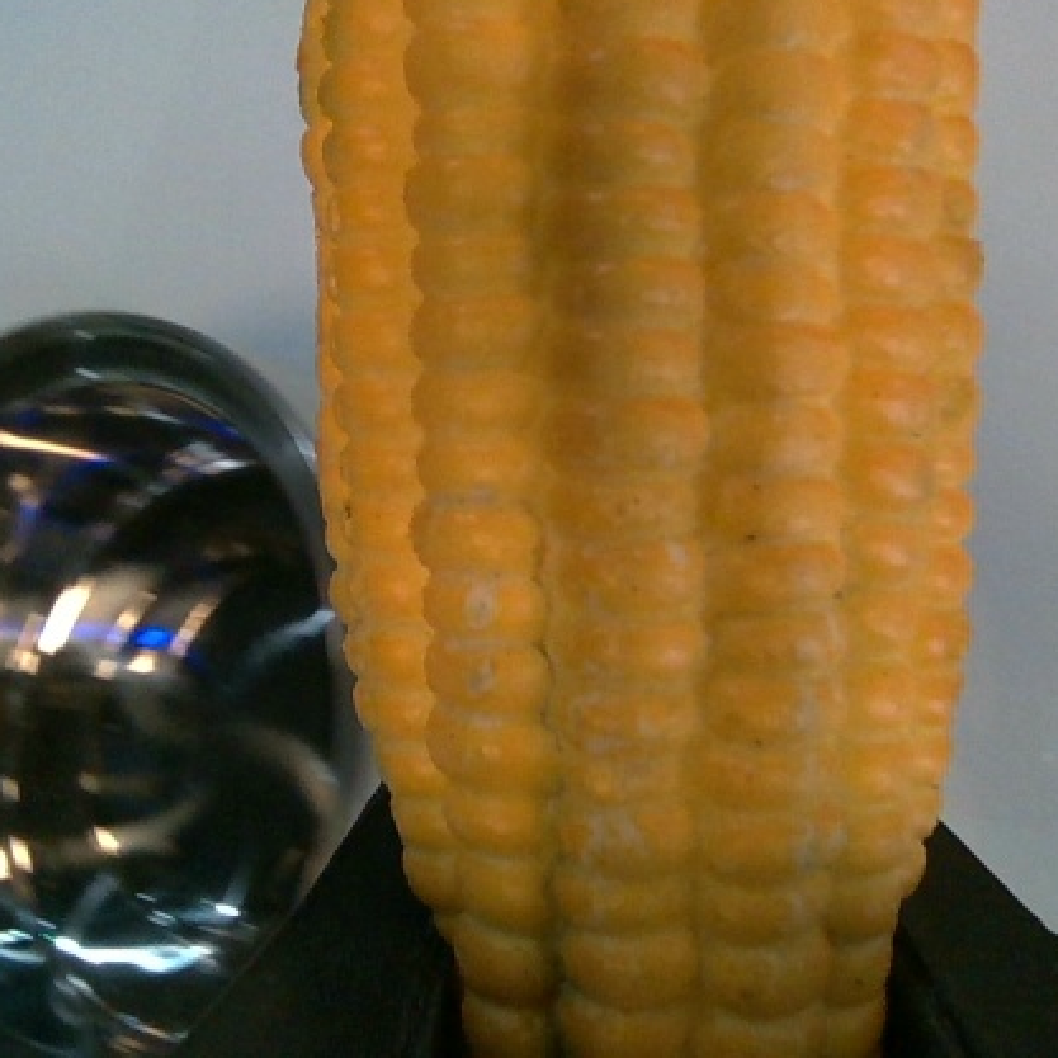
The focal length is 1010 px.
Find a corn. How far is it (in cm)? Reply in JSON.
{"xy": [640, 92], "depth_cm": 6.1}
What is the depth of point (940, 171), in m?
0.065
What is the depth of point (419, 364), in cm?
6.5
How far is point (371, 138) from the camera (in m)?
0.065
